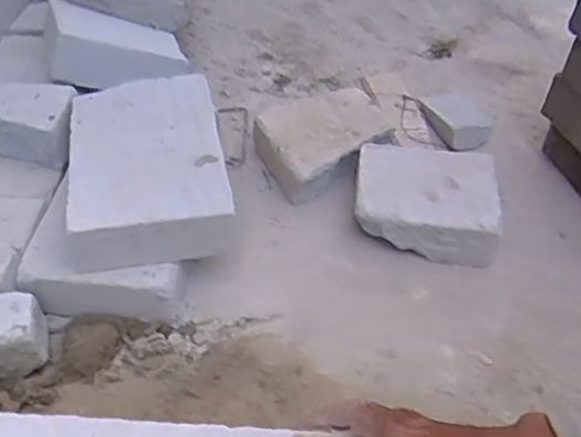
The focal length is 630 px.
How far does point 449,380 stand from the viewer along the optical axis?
2.600 ft

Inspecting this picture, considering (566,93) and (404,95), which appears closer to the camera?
(566,93)

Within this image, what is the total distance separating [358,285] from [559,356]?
0.892 ft

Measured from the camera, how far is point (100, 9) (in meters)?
1.10

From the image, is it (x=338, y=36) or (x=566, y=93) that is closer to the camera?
(x=566, y=93)

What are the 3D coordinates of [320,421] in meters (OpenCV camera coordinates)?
(0.024, 0.162, 0.505)

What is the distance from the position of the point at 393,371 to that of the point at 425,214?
22.1cm

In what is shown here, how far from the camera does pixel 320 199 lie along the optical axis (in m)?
1.03

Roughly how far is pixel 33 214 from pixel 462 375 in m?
0.60

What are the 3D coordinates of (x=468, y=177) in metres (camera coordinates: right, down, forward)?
(0.262, -0.060, 0.946)

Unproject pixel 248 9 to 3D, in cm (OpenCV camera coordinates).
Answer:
(-9.9, -48.7, 148.4)

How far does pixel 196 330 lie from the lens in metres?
0.82

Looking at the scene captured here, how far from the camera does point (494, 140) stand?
1.12 m

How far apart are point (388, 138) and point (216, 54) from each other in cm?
47.3

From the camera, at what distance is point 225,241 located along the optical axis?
80.3cm

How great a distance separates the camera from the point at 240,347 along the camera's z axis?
81.2 cm

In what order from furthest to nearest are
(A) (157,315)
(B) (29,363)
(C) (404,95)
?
(C) (404,95) > (A) (157,315) > (B) (29,363)

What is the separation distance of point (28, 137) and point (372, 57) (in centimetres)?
73.7

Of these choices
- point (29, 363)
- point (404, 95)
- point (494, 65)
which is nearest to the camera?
point (29, 363)

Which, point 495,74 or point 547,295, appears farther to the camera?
point 495,74

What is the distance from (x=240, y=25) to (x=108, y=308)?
32.90 inches

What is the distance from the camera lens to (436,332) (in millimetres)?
839

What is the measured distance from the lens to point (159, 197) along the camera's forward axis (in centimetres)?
78.7
